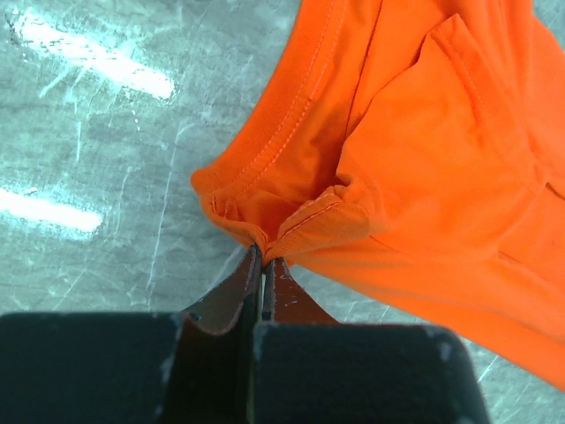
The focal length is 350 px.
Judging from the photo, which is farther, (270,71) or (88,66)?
(270,71)

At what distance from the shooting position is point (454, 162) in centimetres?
25.1

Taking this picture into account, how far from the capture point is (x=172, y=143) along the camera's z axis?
19.1cm

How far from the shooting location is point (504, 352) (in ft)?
1.08

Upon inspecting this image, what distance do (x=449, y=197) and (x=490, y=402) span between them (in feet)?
0.81

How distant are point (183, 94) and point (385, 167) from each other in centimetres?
13.4

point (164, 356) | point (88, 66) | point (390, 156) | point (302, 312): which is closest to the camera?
point (164, 356)

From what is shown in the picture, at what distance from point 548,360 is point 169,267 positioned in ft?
1.25

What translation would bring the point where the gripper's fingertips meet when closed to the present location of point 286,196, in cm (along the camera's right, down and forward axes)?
(0.9, -2.9, 6.6)

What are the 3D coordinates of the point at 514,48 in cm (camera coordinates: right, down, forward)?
(17.0, -12.1, 24.9)

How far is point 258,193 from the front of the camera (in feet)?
0.68

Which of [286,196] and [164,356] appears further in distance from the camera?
[286,196]

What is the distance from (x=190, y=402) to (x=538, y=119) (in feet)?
1.09

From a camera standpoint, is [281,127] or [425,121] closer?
[281,127]

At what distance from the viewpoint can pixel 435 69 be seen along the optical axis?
232mm

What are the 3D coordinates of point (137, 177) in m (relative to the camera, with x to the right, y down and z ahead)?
(-0.079, -0.020, 0.189)

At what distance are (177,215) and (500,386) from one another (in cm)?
37.0

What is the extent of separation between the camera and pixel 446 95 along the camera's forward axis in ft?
0.78

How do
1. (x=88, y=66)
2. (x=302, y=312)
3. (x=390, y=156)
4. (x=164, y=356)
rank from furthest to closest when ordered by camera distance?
(x=390, y=156), (x=88, y=66), (x=302, y=312), (x=164, y=356)

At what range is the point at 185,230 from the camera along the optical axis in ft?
0.67

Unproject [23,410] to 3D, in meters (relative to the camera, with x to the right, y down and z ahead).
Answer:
(-0.022, 0.016, 0.029)

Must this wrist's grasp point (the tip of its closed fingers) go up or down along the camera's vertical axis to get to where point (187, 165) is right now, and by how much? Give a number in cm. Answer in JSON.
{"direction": "up", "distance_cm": 4.5}

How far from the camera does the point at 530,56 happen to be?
0.25 meters

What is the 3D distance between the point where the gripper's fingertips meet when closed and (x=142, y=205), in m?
0.09

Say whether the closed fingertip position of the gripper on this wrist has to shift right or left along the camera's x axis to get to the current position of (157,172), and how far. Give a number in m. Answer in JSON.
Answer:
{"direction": "left", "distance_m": 0.063}

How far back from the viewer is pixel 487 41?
0.770 feet

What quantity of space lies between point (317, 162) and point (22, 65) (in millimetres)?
160
